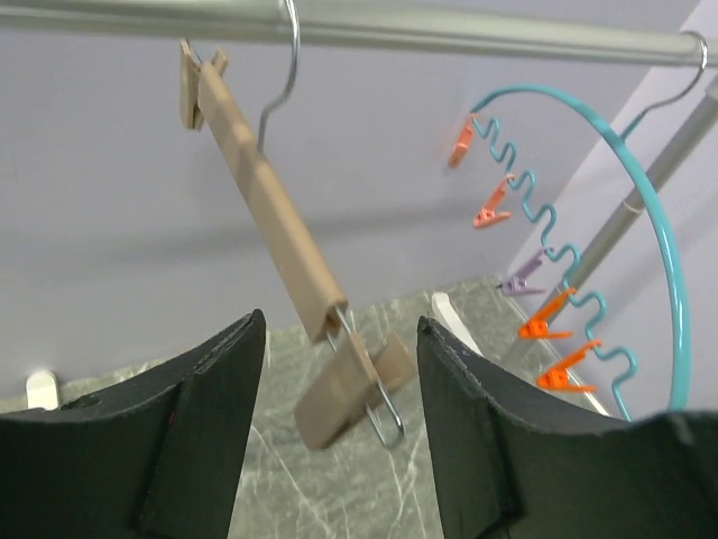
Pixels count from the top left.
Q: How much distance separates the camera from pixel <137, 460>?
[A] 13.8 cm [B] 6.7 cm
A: [B]
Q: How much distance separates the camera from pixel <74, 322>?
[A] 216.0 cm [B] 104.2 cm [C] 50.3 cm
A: [C]
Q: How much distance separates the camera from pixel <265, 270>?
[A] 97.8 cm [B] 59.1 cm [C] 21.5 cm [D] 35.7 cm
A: [B]
